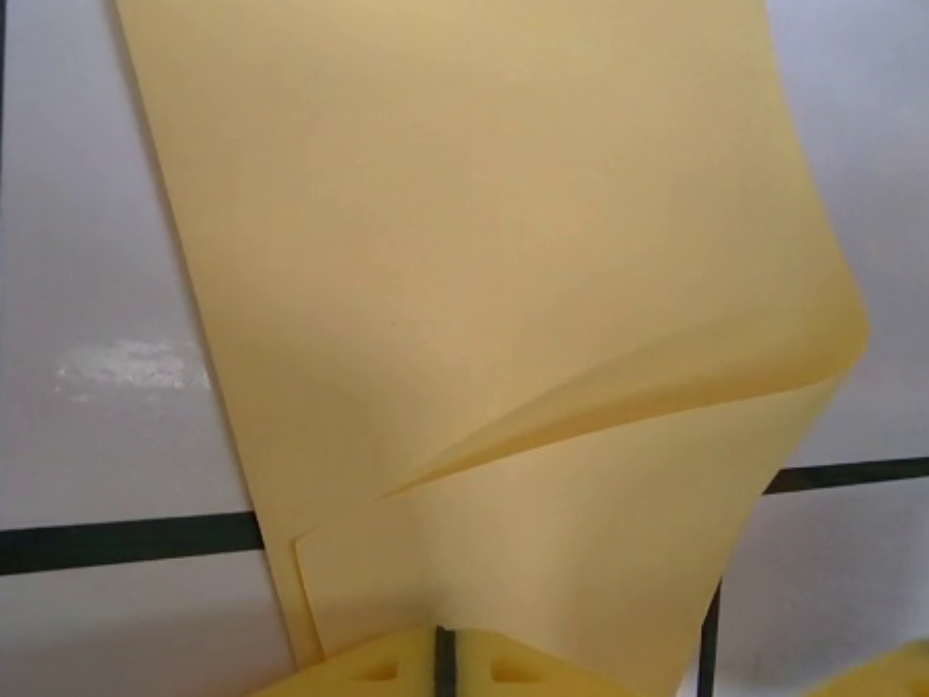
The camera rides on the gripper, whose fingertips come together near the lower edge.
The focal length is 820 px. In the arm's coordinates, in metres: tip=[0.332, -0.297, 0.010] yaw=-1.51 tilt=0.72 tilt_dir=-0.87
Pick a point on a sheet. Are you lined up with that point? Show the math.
Sheet: pixel (458, 224)
Going straight down, the gripper lands at: (431, 662)
Error right in the picture ~ 0.003 m
Error up in the picture ~ 0.051 m
Picture right, in the arm's axes = (cos(yaw), sin(yaw)) = (cos(-1.51), sin(-1.51)) = (0.061, -0.998)
Picture up, in the arm's axes = (-sin(yaw), cos(yaw)) = (0.998, 0.061)
Move = error right * picture right + error up * picture up = 0.003 * (0.061, -0.998) + 0.051 * (0.998, 0.061) = (0.051, 0.000) m
New position = tip + move = (0.332, -0.297) + (0.051, 0.000) = (0.383, -0.297) m
Length of the move = sqrt(0.051**2 + 0.000**2) = 0.051 m
Lined up (within 0.02 m)? 0.051 >= 0.02, so no
